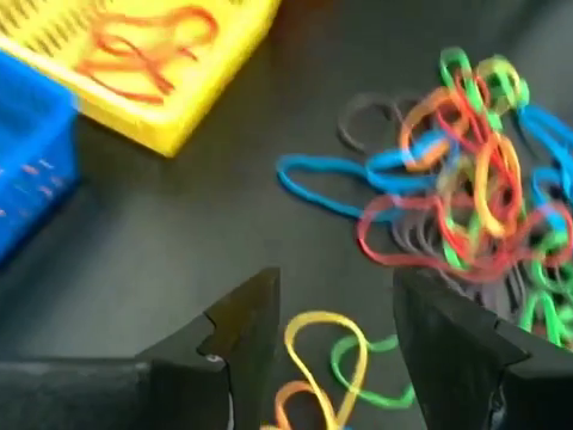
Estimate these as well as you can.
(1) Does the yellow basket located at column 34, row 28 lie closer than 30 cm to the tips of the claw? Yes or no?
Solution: yes
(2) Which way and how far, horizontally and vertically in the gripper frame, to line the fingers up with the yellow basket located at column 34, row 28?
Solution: 5.9 in to the left, then 3.2 in up
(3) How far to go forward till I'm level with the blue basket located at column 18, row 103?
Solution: roughly 3.5 in
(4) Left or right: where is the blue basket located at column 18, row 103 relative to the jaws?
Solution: left
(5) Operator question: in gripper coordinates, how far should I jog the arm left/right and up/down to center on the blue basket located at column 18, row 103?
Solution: 5.4 in to the left, then 1.8 in up
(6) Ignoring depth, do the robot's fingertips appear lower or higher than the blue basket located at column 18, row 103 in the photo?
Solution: lower
